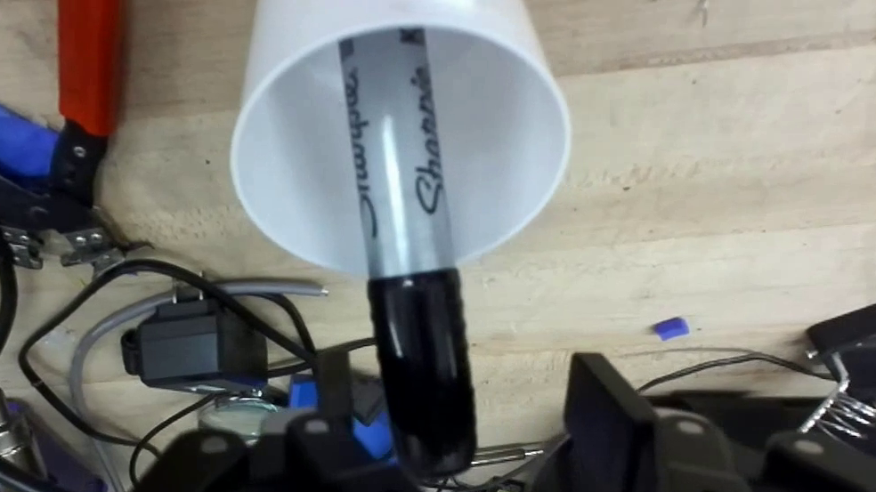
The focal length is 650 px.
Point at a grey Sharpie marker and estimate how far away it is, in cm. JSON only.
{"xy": [388, 87], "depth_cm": 13.6}
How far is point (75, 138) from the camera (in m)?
0.22
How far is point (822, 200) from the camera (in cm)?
27.1
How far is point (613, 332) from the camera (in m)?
0.36
